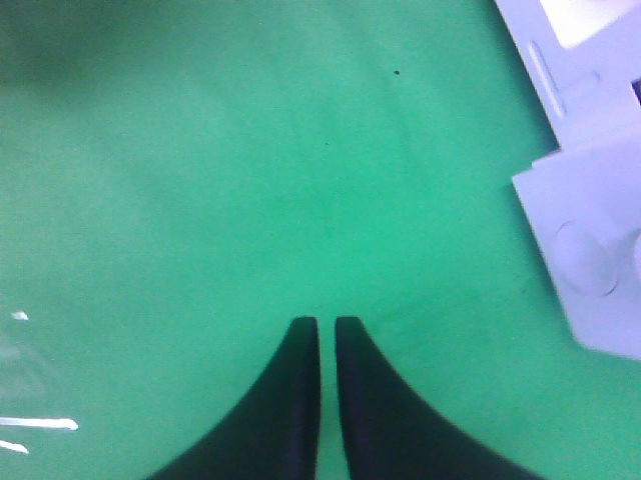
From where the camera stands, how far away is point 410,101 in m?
0.259

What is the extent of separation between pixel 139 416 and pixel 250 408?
16.4 cm

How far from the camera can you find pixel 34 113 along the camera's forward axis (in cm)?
22.0

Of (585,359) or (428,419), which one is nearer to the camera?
(428,419)

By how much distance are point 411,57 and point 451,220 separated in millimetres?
87

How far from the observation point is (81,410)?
0.695 feet

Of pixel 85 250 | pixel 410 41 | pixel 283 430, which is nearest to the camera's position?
pixel 283 430

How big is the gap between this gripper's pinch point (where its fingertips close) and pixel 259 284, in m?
0.117

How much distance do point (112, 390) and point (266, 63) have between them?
164mm

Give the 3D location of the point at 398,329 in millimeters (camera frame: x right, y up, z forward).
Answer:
(38, -53, 248)

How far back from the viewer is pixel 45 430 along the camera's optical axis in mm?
209

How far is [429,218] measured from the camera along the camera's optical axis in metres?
0.256

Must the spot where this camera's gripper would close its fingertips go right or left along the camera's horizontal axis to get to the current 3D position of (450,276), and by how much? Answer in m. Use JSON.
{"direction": "right", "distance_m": 0.066}

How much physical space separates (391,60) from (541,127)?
3.63 inches

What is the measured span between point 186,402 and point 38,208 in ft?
0.348

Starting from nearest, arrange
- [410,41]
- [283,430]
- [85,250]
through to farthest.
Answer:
[283,430] → [85,250] → [410,41]

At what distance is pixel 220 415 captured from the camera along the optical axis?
0.225 meters

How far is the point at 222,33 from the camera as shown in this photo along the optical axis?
241mm

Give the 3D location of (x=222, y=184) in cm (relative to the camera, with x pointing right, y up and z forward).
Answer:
(-4.6, 1.8, 23.4)

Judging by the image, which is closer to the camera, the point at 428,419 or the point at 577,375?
the point at 428,419

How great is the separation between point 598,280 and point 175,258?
0.184m

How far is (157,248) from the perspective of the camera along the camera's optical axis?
22.5cm

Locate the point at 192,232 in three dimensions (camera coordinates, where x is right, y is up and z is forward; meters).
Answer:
(-0.059, -0.005, 0.229)

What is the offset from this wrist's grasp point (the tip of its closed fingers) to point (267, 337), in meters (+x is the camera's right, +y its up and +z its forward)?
(-0.025, -0.022, 0.112)

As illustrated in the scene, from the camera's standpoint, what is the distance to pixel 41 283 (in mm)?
213

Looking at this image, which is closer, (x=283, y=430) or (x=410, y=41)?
(x=283, y=430)

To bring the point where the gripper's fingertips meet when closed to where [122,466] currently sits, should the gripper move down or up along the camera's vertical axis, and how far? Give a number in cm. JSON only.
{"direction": "down", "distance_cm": 7.4}
